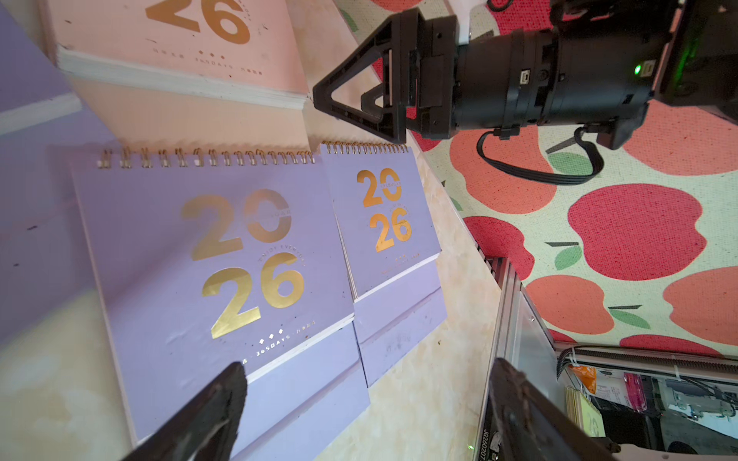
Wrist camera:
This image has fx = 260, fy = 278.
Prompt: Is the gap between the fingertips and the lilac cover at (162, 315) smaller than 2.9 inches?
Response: no

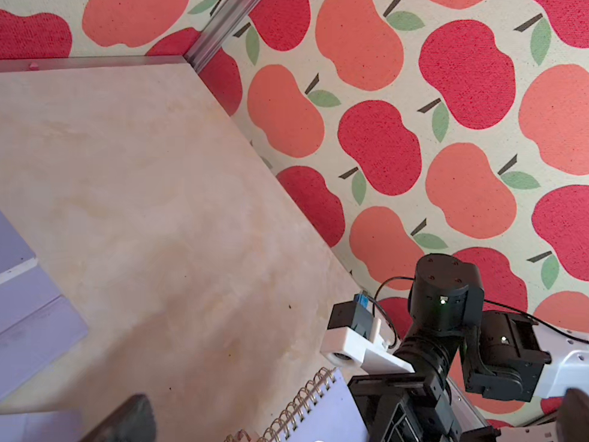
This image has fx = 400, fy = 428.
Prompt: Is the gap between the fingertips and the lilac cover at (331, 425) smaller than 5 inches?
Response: no

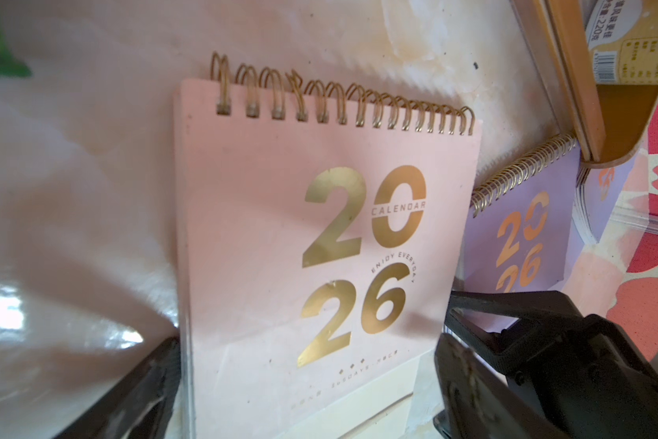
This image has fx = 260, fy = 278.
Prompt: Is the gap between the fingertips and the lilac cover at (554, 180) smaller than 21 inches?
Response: yes

